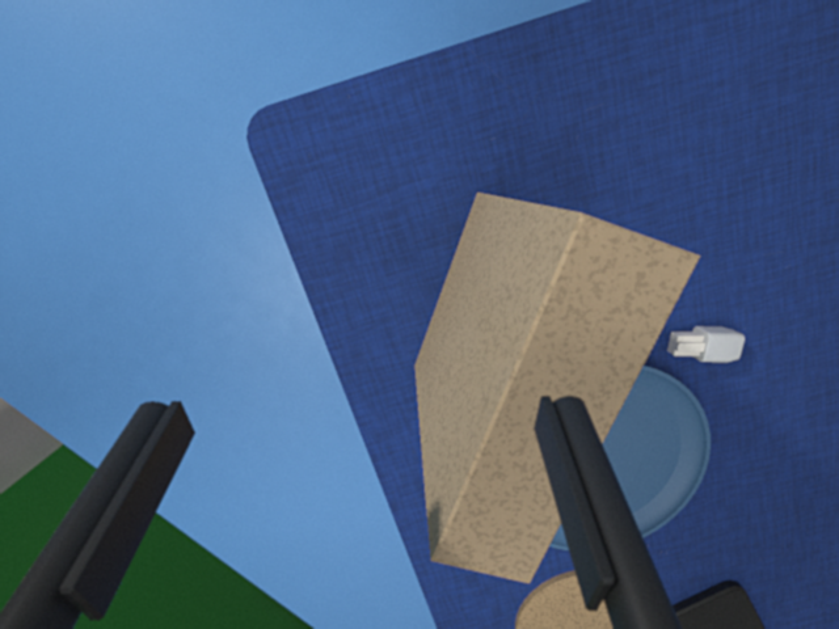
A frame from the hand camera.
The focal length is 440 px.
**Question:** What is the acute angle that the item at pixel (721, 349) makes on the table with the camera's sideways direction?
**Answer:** Around 2°

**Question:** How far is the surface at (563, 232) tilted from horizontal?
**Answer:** Around 90°

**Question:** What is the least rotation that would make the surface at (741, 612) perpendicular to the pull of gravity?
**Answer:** Around 0°

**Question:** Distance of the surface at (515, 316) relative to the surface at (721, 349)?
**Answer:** Around 18.9 centimeters

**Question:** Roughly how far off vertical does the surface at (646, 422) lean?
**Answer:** Around 90°

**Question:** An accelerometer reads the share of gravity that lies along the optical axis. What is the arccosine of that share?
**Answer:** Around 18°

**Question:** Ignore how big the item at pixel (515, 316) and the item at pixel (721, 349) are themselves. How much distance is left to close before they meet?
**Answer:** Around 10.1 centimeters

